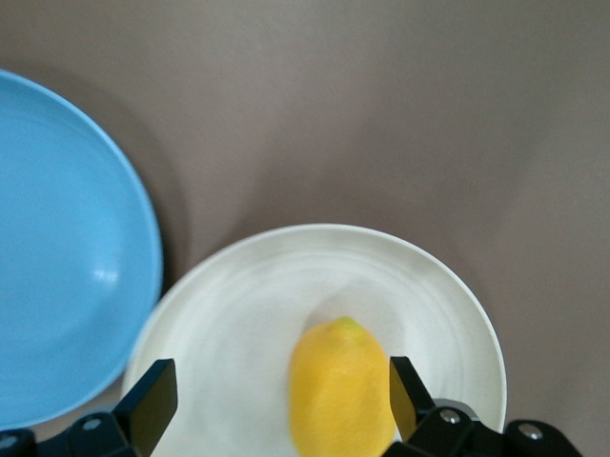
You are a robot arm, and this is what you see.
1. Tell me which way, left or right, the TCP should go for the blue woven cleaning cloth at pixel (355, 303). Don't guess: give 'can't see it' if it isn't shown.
can't see it
2. The lemon at pixel (342, 390): still ahead of the fingertips after they advance 3.4cm in the direction they face? Don't guess: give 'can't see it' if it isn't shown.
No.
